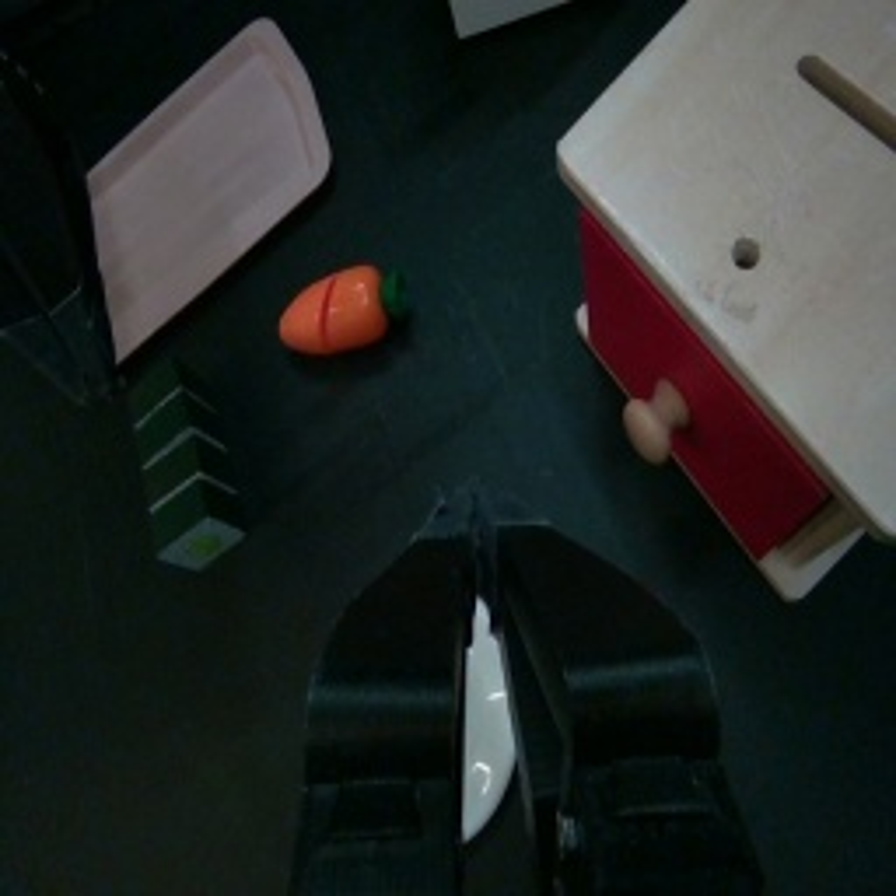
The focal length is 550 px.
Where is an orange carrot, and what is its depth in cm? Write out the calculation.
Position in the image: (337, 309)
Edges: (280, 325), (399, 296)
Size in pixels = √((399 - 280)² + (325 - 296)²) = 122 px
True size ≈ 7.9 cm
Distance from the camera = focal length × true size / size in pixels = 550 × 7.9 / 122 = 35.6 cm
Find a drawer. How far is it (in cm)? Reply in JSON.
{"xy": [754, 246], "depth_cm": 18.3}
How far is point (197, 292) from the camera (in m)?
0.404
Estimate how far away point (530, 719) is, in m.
0.108
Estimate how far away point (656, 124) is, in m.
0.203
